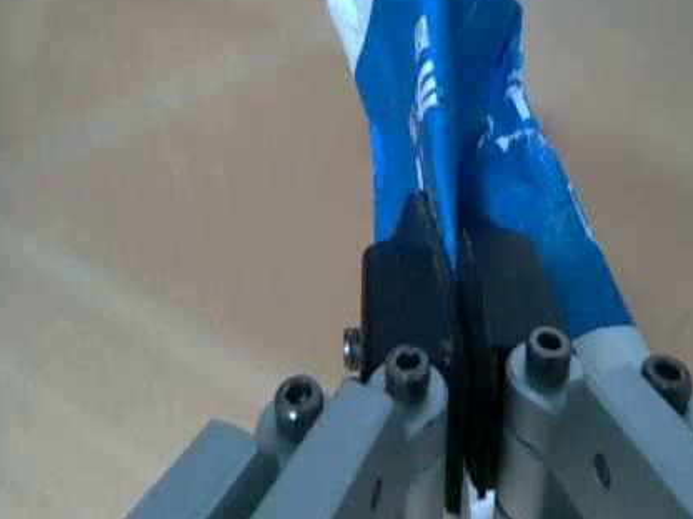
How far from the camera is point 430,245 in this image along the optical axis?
115mm

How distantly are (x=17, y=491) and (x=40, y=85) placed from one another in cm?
15.9

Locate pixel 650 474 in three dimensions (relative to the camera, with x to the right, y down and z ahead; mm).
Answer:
(38, 20, 66)

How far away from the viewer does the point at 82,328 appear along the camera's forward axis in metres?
0.246

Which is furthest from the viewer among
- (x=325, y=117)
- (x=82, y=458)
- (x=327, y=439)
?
(x=325, y=117)

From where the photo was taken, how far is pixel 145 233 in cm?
25.8

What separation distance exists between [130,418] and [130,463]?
0.045ft

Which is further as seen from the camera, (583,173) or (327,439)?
(583,173)

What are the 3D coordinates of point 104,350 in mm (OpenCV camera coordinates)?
(-105, 29, 241)

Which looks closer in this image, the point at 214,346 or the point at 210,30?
the point at 214,346

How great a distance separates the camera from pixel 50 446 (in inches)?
9.07

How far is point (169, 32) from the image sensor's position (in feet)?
0.973

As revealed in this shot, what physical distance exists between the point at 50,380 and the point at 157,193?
76mm

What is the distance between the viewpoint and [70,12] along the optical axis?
0.309 metres

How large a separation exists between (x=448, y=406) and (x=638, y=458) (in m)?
0.034

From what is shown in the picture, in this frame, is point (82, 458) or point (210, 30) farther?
point (210, 30)

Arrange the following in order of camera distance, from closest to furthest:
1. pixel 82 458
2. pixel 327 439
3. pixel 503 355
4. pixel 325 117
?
pixel 327 439 → pixel 503 355 → pixel 82 458 → pixel 325 117

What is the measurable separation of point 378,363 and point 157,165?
8.11 inches

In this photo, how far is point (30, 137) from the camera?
0.929ft

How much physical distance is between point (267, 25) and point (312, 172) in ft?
0.252

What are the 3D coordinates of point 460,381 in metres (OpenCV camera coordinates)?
(0.021, 0.017, 0.098)

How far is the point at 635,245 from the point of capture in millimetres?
228

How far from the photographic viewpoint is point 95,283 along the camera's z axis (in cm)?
25.2
